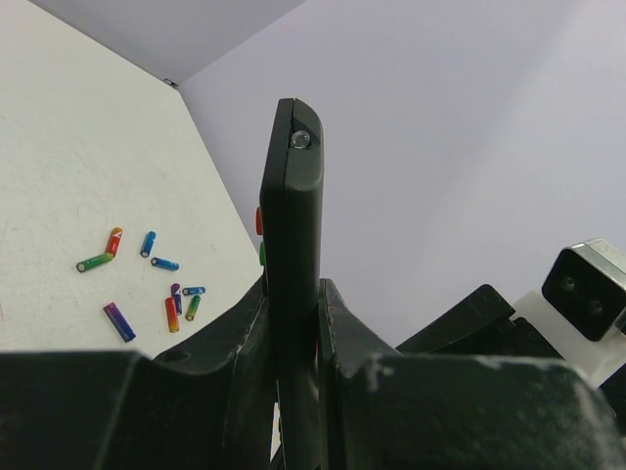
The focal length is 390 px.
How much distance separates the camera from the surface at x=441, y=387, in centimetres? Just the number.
3.3

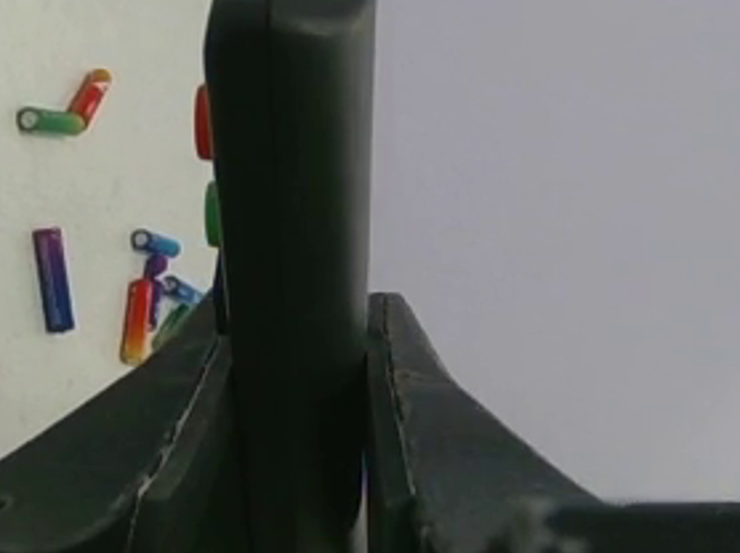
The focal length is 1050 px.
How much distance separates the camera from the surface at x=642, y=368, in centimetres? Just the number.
85.5

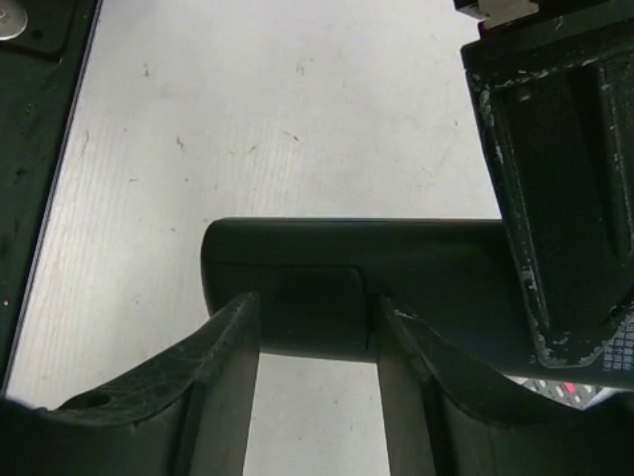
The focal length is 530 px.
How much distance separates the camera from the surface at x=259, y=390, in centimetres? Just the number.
33.0

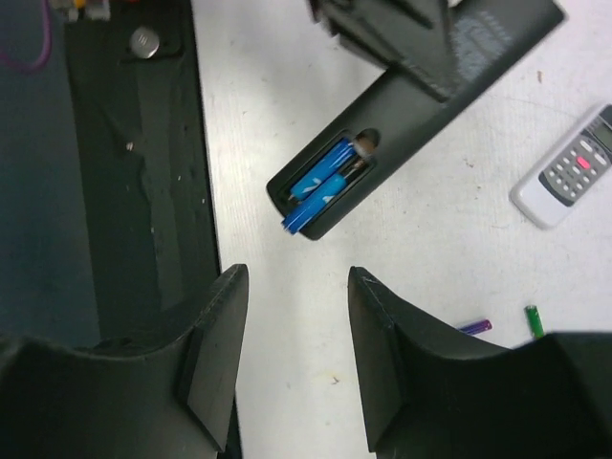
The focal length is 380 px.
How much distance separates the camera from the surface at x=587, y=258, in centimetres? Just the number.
38.0

